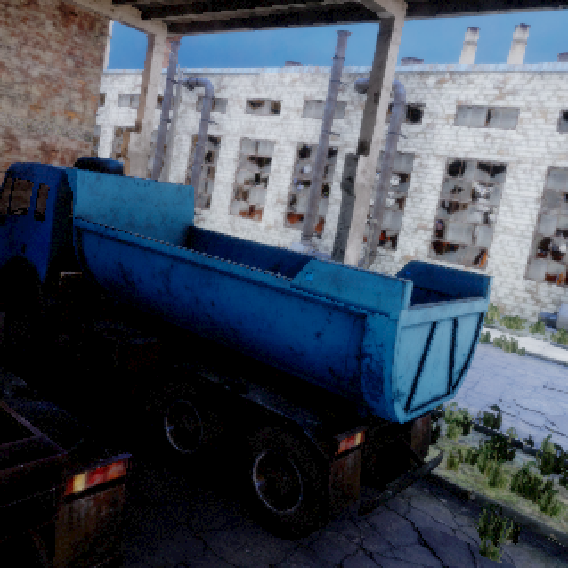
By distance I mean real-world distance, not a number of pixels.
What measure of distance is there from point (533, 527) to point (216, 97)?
34.0 metres

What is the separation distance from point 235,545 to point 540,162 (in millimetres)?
24815

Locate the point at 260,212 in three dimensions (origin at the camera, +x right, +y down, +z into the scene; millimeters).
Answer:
(-1785, -5127, 39355)

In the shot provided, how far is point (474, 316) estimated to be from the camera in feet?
26.1

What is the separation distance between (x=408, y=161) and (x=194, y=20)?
36.9 metres

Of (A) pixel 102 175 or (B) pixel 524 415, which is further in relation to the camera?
(B) pixel 524 415

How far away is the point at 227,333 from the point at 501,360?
12903 mm

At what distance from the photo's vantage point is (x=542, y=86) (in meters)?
26.5

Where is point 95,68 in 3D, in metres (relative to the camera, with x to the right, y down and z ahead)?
(-5.08, -5.82, 14.32)

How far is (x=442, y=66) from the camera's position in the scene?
1128 inches

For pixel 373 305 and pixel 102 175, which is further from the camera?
pixel 102 175

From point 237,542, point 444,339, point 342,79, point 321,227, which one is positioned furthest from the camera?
point 321,227

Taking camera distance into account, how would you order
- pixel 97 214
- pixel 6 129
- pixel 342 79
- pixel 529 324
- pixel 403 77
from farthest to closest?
pixel 342 79
pixel 403 77
pixel 529 324
pixel 6 129
pixel 97 214

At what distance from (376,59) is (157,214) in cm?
527

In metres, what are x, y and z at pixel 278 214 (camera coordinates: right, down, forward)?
(-0.49, -4.42, 34.87)

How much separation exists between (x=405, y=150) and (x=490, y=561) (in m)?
25.3

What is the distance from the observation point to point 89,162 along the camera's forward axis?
33.9 feet

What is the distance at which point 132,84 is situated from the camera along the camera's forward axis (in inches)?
1665

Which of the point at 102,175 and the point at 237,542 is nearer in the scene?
the point at 237,542

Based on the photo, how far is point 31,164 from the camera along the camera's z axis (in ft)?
32.1

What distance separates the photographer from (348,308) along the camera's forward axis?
6193 millimetres

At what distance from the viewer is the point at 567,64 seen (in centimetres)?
2567

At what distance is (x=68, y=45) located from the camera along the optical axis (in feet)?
44.3
